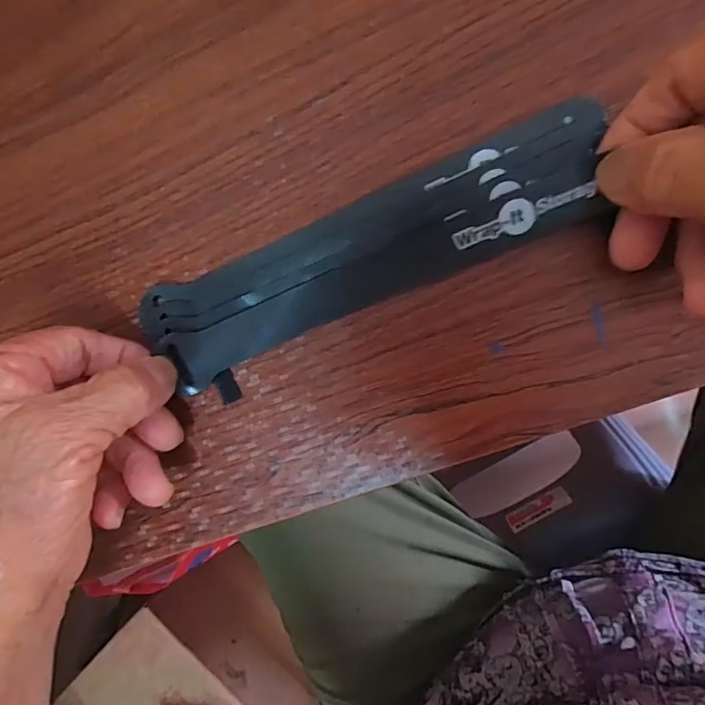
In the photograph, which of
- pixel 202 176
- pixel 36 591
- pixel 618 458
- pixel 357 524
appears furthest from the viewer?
pixel 618 458

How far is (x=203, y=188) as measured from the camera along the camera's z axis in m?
0.213

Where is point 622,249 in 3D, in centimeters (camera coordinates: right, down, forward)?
(9.6, -3.6, 17.8)

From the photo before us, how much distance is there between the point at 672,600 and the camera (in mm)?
271

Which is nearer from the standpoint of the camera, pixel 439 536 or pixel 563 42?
pixel 563 42

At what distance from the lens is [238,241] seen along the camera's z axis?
215 mm

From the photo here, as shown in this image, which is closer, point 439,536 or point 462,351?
point 462,351

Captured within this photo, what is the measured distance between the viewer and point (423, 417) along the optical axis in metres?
0.209

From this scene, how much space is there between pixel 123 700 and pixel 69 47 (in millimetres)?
688

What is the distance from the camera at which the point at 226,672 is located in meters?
0.585

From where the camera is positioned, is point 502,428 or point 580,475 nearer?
point 502,428

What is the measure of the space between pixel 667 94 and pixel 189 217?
0.589ft

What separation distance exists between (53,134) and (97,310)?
0.077m

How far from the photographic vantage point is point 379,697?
0.326 meters

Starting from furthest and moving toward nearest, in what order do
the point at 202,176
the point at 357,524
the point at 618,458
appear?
1. the point at 618,458
2. the point at 357,524
3. the point at 202,176

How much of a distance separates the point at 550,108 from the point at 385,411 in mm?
133

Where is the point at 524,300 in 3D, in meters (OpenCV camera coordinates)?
(0.068, -0.021, 0.198)

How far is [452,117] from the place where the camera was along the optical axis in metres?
0.195

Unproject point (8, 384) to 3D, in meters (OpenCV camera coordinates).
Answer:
(-0.114, 0.011, 0.166)

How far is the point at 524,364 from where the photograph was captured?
19.8cm

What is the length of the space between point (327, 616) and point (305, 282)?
0.739 ft

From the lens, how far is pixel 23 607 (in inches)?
6.13

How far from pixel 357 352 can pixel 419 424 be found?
4.0 centimetres
